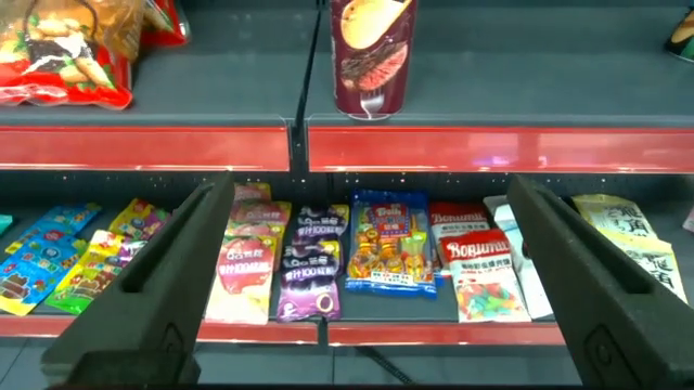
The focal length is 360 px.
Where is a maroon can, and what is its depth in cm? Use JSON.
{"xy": [372, 22], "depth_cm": 25.4}
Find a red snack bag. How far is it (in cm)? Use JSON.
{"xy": [68, 38], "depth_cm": 31.9}
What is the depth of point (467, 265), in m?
0.647
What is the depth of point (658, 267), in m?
0.665
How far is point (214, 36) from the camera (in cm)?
45.0
